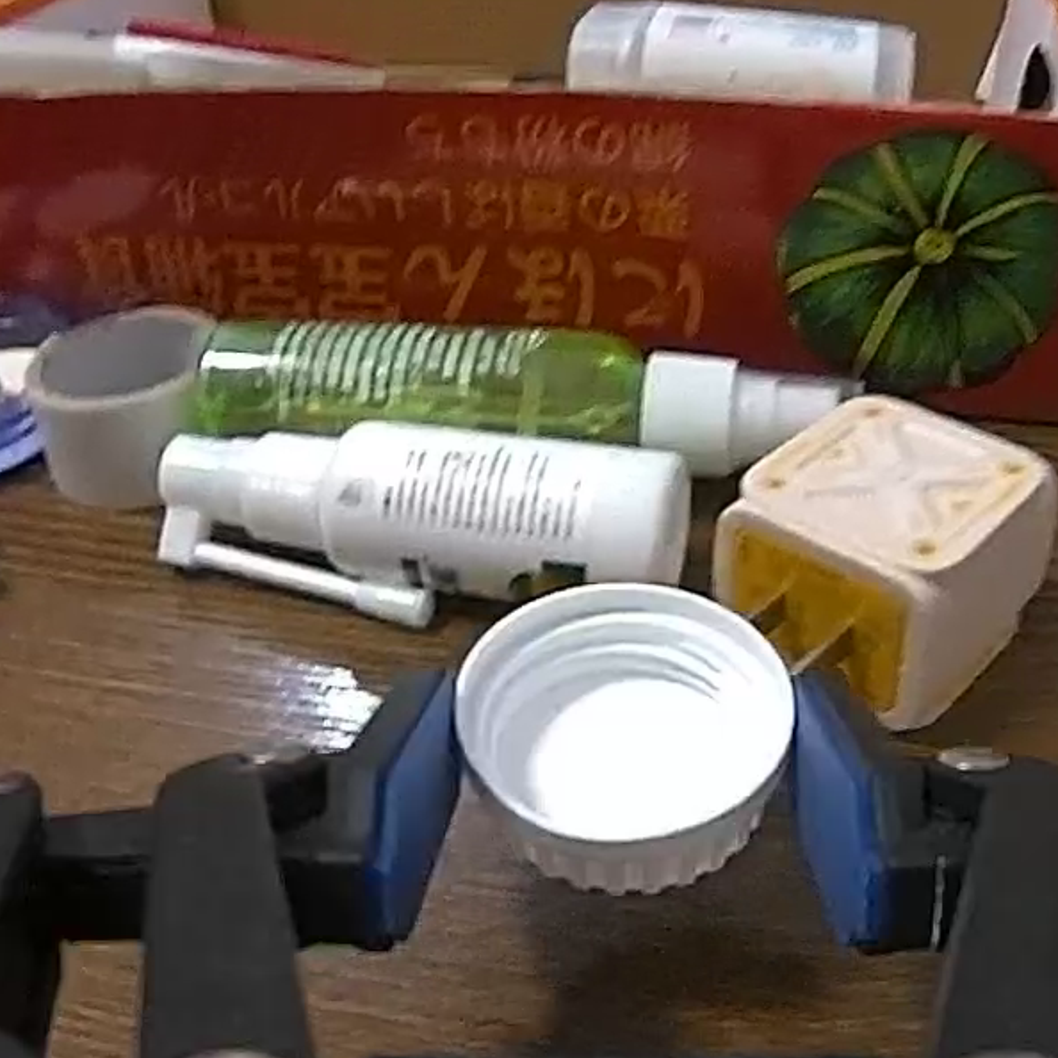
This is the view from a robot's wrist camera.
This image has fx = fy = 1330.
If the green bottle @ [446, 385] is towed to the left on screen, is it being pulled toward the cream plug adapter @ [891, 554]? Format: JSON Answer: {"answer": "no"}
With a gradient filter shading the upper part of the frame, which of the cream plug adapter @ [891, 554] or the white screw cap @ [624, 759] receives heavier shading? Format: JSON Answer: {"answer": "the cream plug adapter"}
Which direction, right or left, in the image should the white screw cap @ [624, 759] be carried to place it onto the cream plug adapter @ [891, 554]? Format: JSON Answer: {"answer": "right"}
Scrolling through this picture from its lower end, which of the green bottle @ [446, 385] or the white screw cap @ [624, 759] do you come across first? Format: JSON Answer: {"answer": "the white screw cap"}
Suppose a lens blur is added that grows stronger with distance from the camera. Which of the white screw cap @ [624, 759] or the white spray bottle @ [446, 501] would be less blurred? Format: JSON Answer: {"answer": "the white screw cap"}
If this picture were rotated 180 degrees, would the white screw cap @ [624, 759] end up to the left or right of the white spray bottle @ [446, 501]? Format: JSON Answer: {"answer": "left"}
